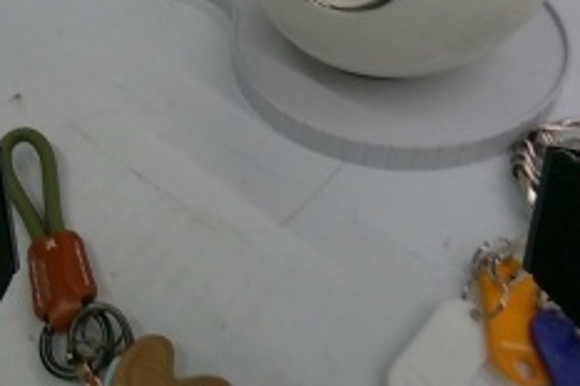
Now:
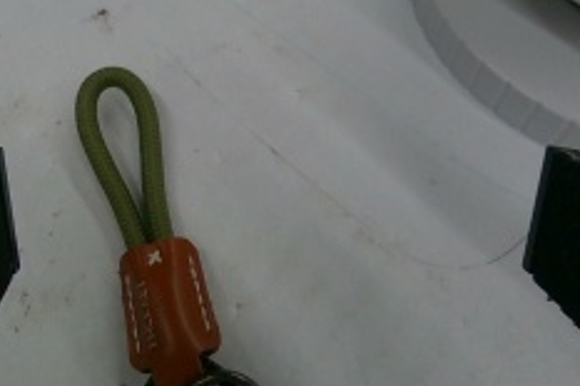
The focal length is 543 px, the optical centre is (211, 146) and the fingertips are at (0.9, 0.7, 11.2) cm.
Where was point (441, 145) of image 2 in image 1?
[250, 158]
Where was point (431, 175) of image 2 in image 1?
[243, 177]
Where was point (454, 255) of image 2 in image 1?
[257, 224]
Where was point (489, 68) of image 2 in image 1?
[276, 107]
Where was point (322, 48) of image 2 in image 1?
[173, 106]
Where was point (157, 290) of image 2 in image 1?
[52, 264]
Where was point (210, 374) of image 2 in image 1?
[87, 308]
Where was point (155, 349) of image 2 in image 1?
[51, 301]
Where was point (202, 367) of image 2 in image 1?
[83, 307]
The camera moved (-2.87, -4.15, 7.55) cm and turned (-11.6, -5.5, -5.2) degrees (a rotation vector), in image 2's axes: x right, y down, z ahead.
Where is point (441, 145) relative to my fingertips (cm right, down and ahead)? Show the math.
Match in image 1: (250, 158)
Lens distortion: small
With the camera's turn undone = (250, 158) rotated by (11.6, 5.5, 5.2) degrees = (308, 53)
Shift in x = 308 - 441 = -133 px
Pixels from centre = 308 - 211 = 97 px
Depth = (focal length · move right - pixels from centre · move ahead) / shift = (543 · (-2.87) - 97 · 7.55) / (-133) = (-1558.41 - 732.35) / (-133) = -2290.76 / (-133) = 17.2 cm
Right of the camera = (x - centre x) · depth / focal length = (441 - 211) · 17.2 / 543 = 7.3 cm
Down from the camera = (y - centre y) · depth / focal length = (145 - 146) · 17.2 / 543 = 0.0 cm
From the fingertips = (right, down, depth) - fingertips = (7.3, 0.0, 17.2) - (0.9, 0.7, 11.2) = (6.4, -0.7, 6.0) cm
Would closing now pinch that exact spot? no
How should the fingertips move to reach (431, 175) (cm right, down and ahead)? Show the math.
Match in image 1: (243, 177)
Lens distortion: small
With the camera's turn undone = (243, 177) rotated by (11.6, 5.5, 5.2) degrees = (298, 72)
Shift in x = 298 - 431 = -133 px
Pixels from centre = 298 - 211 = 87 px
Depth = (focal length · move right - pixels from centre · move ahead) / shift = (543 · (-2.87) - 87 · 7.55) / (-133) = (-1558.41 - 656.85) / (-133) = -2215.26 / (-133) = 16.7 cm
Right of the camera = (x - centre x) · depth / focal length = (431 - 211) · 16.7 / 543 = 6.8 cm
Down from the camera = (y - centre y) · depth / focal length = (175 - 146) · 16.7 / 543 = 0.9 cm
From the fingertips = (right, down, depth) - fingertips = (6.8, 0.9, 16.7) - (0.9, 0.7, 11.2) = (5.9, 0.2, 5.5) cm
Would closing now pinch that exact spot? no
